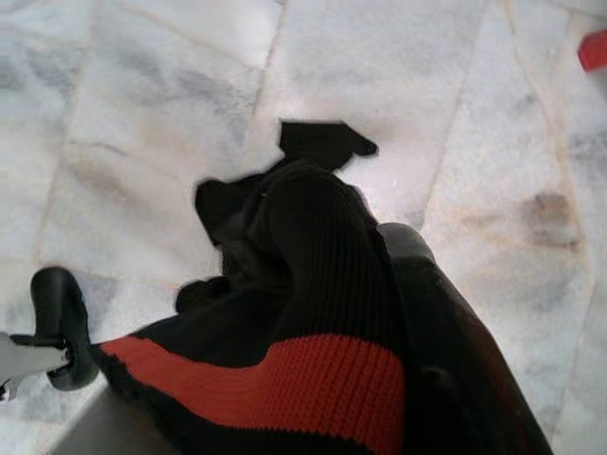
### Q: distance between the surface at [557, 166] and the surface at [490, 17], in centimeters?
Best guess: 27.8 centimetres.

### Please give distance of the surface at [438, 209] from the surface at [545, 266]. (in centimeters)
Just about 22.0 centimetres.

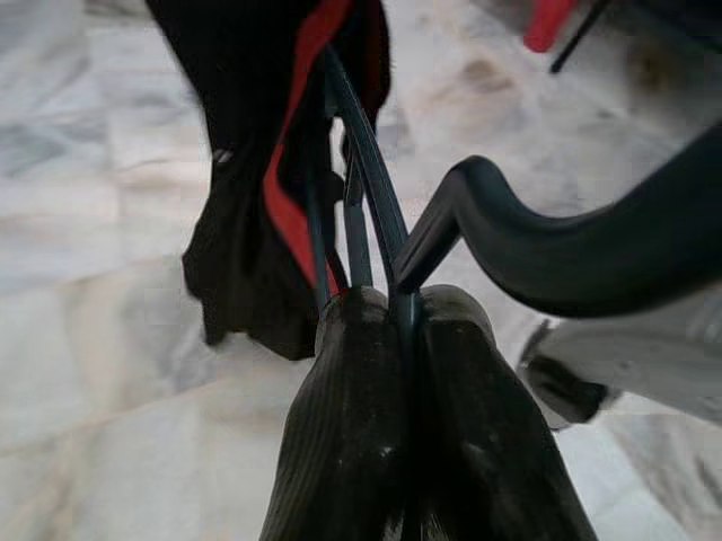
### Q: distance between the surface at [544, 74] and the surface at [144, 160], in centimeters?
Best guess: 89.9 centimetres.

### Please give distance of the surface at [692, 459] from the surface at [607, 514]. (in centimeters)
Just about 19.2 centimetres.

